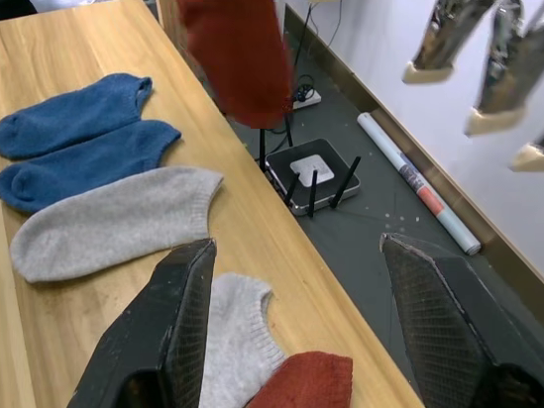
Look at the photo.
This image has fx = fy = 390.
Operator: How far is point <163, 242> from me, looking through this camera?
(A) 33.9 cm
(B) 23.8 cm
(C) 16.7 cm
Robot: (A) 33.9 cm
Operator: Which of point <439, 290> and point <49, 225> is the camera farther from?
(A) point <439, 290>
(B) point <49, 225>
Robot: (B) point <49, 225>
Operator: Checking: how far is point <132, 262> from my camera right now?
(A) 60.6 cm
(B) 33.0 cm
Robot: (B) 33.0 cm
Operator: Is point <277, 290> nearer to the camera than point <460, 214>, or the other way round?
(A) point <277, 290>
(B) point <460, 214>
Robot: (A) point <277, 290>
